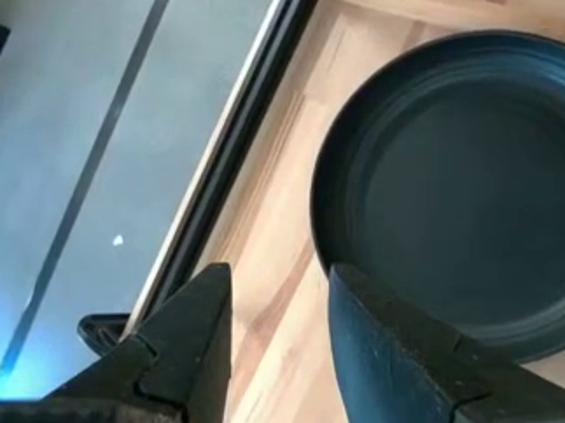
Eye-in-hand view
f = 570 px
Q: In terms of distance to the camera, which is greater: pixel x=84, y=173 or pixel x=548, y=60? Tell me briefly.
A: Of pixel x=84, y=173 and pixel x=548, y=60, the one sitting further away is pixel x=84, y=173.
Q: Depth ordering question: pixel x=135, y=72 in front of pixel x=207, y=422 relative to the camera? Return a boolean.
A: False
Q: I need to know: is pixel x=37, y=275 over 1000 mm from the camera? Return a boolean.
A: True
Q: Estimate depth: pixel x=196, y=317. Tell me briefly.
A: Seen from the camera, pixel x=196, y=317 lies at a depth of 80 mm.
